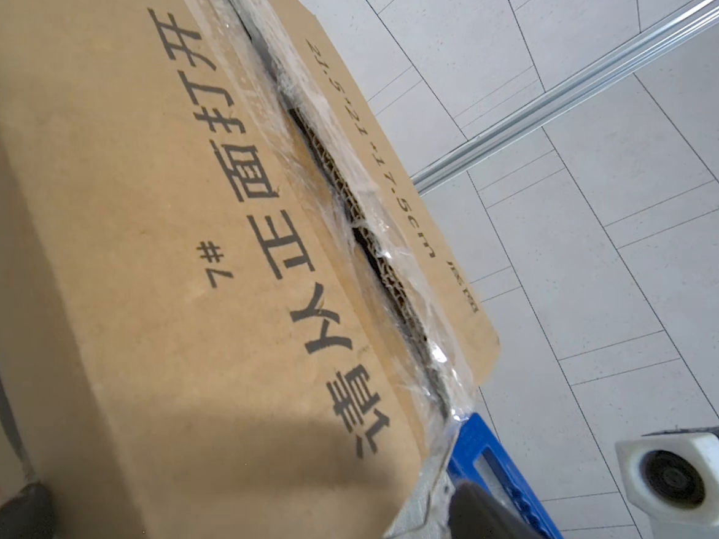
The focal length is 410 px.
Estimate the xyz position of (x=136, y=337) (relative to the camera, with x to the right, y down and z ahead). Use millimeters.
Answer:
(-45, 13, 75)

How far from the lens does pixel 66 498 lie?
7.3cm

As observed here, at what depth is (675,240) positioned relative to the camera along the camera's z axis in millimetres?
726

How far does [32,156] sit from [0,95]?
1.6cm

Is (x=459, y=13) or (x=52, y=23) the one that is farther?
(x=459, y=13)

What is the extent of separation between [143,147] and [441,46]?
651mm

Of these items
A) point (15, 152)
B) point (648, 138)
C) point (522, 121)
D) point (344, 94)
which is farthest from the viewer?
point (522, 121)

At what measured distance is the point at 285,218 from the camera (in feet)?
0.416

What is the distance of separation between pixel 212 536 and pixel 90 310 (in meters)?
0.047

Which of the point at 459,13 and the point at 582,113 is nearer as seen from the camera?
the point at 459,13

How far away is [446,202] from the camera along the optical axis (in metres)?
0.901

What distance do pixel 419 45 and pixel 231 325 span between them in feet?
2.112

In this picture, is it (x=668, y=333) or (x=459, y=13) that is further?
(x=668, y=333)

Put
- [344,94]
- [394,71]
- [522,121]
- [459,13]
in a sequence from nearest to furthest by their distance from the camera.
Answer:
1. [344,94]
2. [459,13]
3. [394,71]
4. [522,121]

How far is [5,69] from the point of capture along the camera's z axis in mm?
75

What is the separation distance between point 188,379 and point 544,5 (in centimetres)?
74.1

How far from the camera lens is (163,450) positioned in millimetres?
72

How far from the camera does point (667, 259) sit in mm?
724

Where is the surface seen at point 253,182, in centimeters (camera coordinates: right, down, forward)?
(-3.3, -2.5, 12.3)

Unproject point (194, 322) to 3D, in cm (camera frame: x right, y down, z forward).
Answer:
(-3.7, 1.1, 8.5)

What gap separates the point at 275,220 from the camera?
12.2 cm

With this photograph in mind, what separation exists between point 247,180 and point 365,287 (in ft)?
0.177

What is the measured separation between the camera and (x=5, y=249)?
0.074 m
